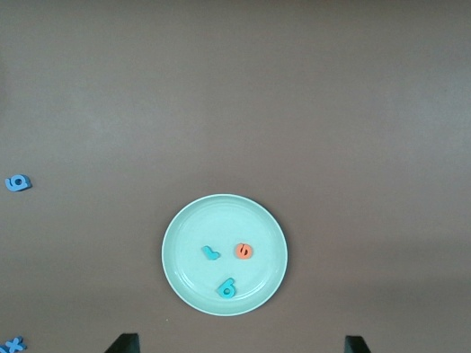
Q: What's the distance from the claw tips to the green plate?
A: Around 40.0cm to the green plate.
